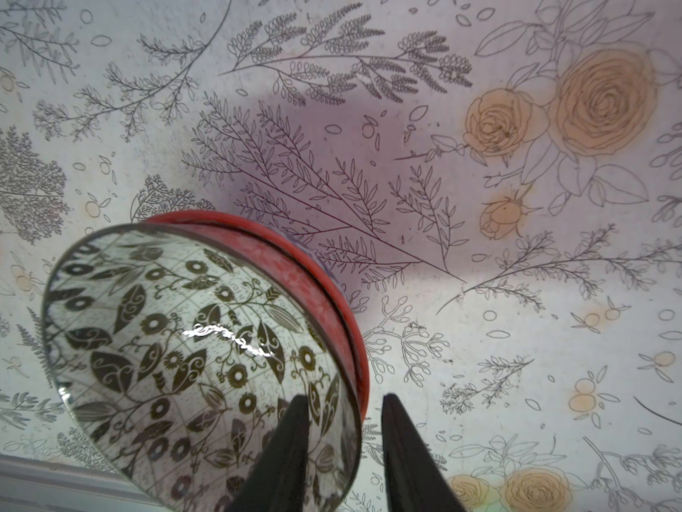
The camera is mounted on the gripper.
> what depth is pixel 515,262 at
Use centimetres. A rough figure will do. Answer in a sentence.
Its depth is about 14cm.
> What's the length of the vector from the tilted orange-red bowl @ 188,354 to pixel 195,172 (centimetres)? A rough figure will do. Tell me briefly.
Just about 9cm.
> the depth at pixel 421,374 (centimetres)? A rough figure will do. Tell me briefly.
Approximately 17cm.
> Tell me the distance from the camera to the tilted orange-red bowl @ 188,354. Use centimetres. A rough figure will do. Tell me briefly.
Looks like 14cm.
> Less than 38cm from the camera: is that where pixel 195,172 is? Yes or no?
yes
